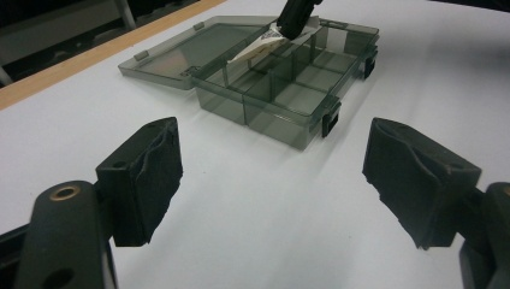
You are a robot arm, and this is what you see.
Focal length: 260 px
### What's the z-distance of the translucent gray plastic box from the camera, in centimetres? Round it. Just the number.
30

